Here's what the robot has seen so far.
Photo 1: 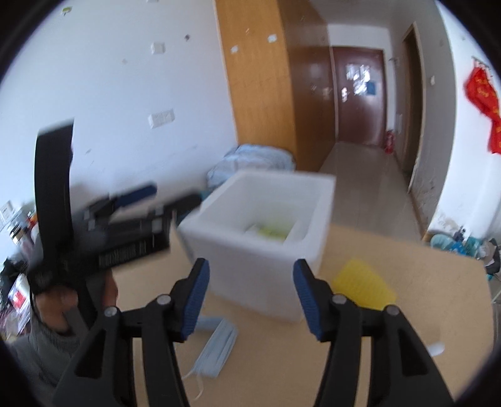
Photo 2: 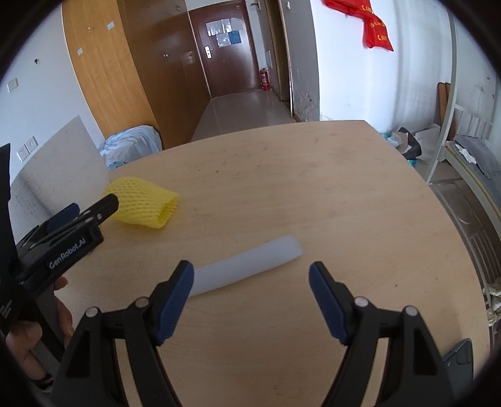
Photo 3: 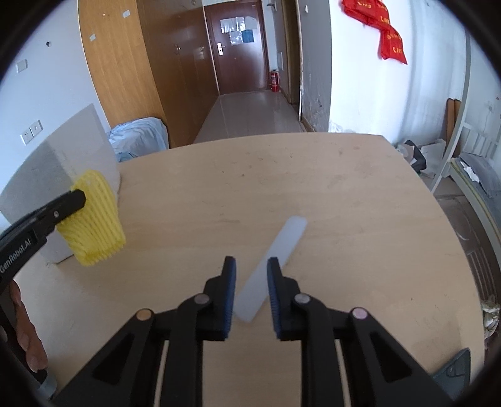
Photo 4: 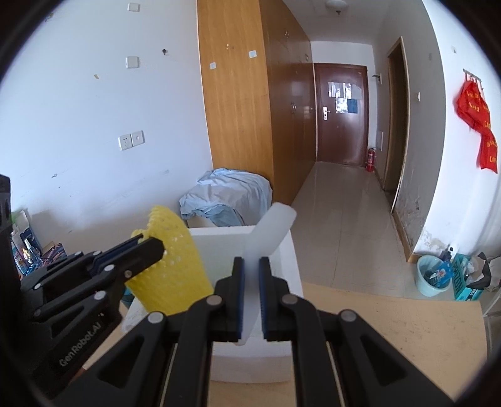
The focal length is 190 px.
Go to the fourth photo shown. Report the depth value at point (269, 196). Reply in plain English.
By my estimate, point (269, 196) is 5 feet from the camera.
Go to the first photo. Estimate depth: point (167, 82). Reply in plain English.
The camera depth at point (167, 82) is 3 feet.
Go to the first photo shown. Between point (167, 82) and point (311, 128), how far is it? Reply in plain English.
A straight line from point (311, 128) to point (167, 82) would be 5 feet long.
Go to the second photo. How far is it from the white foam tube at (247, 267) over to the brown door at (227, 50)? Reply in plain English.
The 3D distance between the white foam tube at (247, 267) and the brown door at (227, 50) comes to 13 feet.
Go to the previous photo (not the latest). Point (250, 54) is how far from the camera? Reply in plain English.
In camera coordinates, point (250, 54) has a depth of 9 feet.
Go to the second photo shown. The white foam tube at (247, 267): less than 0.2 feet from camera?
no
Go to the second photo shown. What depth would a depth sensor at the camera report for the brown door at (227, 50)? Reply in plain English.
The z-distance from the camera to the brown door at (227, 50) is 8 feet.
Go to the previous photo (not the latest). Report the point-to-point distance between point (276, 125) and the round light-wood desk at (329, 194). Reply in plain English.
Between point (276, 125) and the round light-wood desk at (329, 194), the distance is 7 feet.
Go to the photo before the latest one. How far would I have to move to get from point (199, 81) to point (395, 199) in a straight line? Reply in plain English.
The distance separating point (199, 81) and point (395, 199) is roughly 9 feet.
